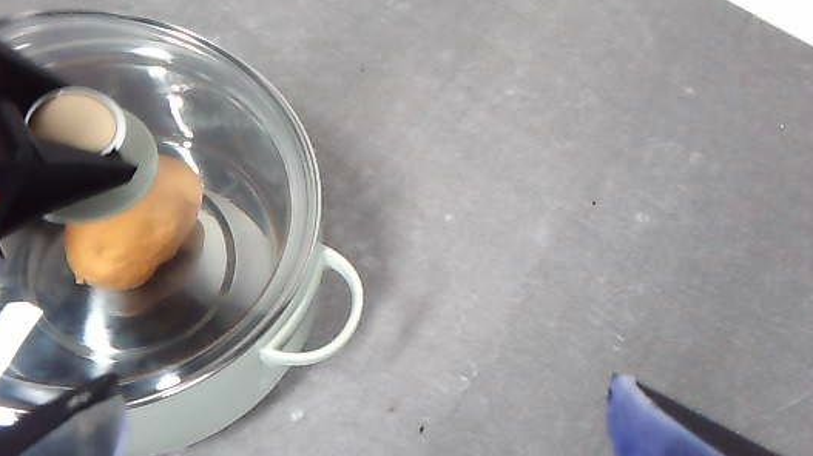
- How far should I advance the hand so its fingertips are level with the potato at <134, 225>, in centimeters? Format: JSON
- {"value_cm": 27.0}
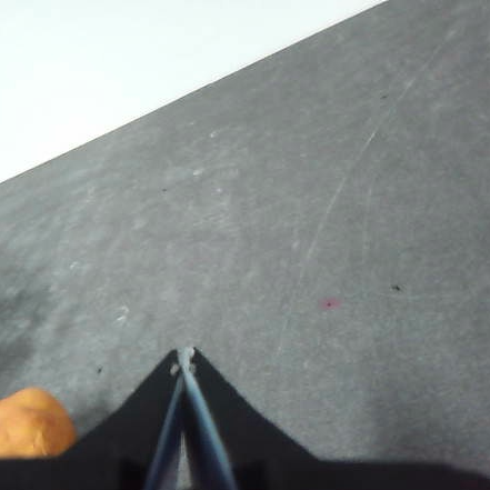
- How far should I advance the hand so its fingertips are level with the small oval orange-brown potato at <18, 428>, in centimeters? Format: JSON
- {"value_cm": 6.9}
